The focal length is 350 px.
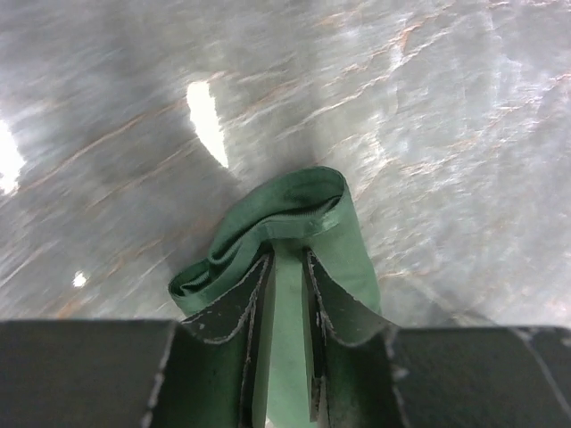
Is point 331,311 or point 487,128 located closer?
point 331,311

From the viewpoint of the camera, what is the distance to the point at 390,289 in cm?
21.1

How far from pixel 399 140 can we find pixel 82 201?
0.428 feet

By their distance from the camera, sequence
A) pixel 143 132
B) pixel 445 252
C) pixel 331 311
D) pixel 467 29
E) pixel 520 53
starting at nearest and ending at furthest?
pixel 331 311
pixel 143 132
pixel 467 29
pixel 520 53
pixel 445 252

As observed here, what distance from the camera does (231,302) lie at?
9.1cm

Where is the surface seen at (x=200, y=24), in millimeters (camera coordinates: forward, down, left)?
(103, -57, 27)

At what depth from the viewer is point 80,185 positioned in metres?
0.107

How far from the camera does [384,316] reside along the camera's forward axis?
22.1cm

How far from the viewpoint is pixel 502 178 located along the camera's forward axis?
0.710 feet

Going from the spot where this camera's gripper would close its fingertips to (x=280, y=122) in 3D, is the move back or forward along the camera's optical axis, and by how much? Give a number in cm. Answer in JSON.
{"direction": "back", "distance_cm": 2.0}

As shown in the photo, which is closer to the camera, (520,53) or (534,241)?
(520,53)

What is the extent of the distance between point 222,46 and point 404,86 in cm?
8.1

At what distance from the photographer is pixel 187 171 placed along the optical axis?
4.76 inches

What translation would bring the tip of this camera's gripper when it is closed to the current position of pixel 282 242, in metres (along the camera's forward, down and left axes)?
(-0.005, -0.008, 0.002)

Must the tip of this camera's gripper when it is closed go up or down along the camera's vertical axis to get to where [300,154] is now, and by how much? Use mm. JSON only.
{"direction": "up", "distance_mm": 43}

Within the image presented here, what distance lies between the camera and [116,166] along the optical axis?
0.109m

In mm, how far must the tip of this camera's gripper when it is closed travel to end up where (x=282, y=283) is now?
13

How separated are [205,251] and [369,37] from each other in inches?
4.07

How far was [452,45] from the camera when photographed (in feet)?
0.498

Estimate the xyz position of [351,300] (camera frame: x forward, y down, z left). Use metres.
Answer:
(0.094, 0.023, -0.016)

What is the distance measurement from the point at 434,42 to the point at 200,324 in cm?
14.5

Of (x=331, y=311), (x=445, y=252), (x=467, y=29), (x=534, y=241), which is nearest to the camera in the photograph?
(x=331, y=311)

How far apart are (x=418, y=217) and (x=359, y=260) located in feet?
0.147

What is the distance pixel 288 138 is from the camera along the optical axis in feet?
0.439

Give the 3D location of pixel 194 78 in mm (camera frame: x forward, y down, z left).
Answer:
(109, -43, 30)

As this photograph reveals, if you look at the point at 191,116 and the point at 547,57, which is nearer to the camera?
the point at 191,116

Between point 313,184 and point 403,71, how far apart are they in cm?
6.1
